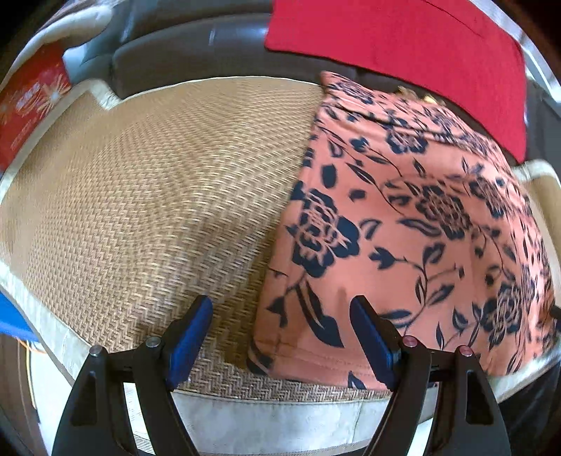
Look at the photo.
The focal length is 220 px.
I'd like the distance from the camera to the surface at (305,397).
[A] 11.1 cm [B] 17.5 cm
A
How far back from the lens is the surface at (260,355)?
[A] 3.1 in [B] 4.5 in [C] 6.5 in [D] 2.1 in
B
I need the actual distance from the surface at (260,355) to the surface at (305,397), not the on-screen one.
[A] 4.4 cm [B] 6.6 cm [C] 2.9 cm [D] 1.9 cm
A
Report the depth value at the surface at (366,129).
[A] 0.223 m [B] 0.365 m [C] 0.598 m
A
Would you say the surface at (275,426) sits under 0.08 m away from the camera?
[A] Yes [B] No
B
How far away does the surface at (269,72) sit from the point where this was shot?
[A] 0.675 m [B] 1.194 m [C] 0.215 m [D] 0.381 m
D
